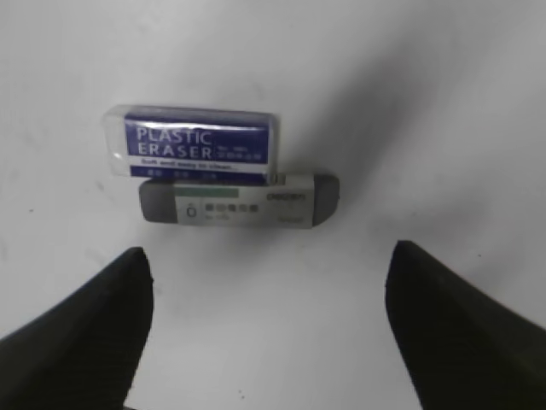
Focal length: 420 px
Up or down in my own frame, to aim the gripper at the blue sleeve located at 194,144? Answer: Up.
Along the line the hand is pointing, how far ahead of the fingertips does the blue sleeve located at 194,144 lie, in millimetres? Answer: 22 millimetres.
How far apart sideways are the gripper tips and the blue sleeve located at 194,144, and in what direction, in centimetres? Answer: Left 2.2 centimetres.
